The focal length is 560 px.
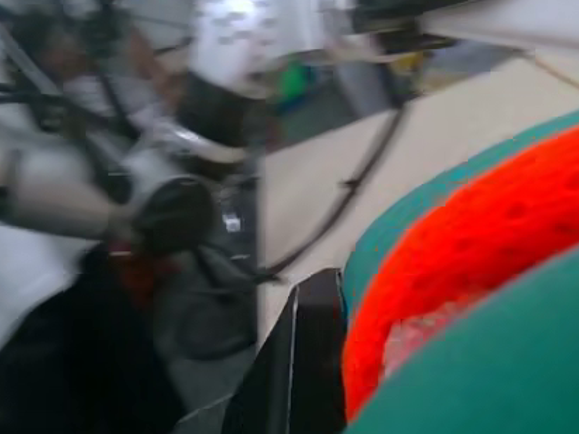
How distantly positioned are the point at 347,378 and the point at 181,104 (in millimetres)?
326

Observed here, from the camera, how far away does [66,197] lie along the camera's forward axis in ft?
1.109

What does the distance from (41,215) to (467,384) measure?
330 millimetres

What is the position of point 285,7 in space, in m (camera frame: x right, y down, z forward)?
(-0.002, -0.123, 0.335)

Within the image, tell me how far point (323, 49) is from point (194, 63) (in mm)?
85

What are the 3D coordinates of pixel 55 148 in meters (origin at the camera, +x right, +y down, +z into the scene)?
(-0.138, -0.040, 0.340)

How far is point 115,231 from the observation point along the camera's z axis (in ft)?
1.178

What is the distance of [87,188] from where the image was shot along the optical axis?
1.127 feet

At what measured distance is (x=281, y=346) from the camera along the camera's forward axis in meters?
0.072

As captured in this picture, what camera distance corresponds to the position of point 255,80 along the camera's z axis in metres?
0.351

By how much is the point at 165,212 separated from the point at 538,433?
1.096 ft

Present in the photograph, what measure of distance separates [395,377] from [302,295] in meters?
0.027

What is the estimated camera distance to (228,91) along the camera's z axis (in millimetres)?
354

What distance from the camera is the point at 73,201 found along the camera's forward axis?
34.1 centimetres

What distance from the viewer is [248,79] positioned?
1.151 feet

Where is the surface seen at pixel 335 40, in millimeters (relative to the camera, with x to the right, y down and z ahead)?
(26, -100, 319)

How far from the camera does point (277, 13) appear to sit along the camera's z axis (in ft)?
1.100
